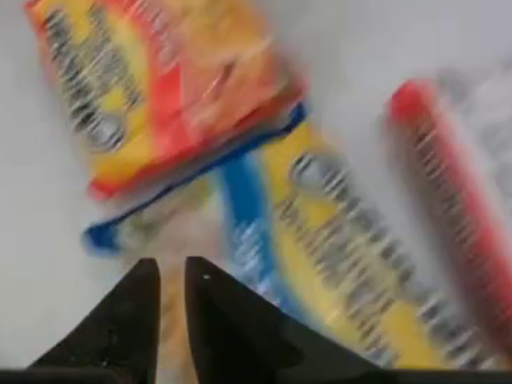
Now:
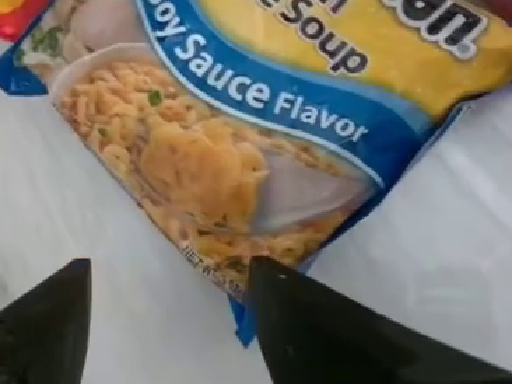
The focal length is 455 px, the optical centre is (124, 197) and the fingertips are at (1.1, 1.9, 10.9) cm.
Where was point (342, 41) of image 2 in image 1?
[379, 333]
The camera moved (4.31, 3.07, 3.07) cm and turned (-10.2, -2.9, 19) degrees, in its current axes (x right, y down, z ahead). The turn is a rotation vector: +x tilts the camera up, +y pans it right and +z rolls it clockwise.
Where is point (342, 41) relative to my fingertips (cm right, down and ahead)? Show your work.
Same point in image 1: (379, 333)
Lens distortion: small
Without the rotation = (379, 333) rotated by (10.2, 2.9, -19) degrees = (422, 159)
Disparity in y = 159 - 41 = 118 px
Pixels from centre = 159 - 197 = -38 px
Depth = (focal length · move down - pixels from centre · move ahead) / disparity = (455 · 3.07 - (-38) · 3.07) / 118 = (1396.85 - (-116.66)) / 118 = 1513.51 / 118 = 12.8 cm
Right of the camera = (x - centre x) · depth / focal length = (342 - 124) · 12.8 / 455 = 6.1 cm
Down from the camera = (y - centre y) · depth / focal length = (41 - 197) · 12.8 / 455 = -4.4 cm
Offset = (right, down, depth) - fingertips = (6.1, -4.4, 12.8) - (1.1, 1.9, 10.9) = (5.0, -6.3, 1.9) cm
Between the fingers? no
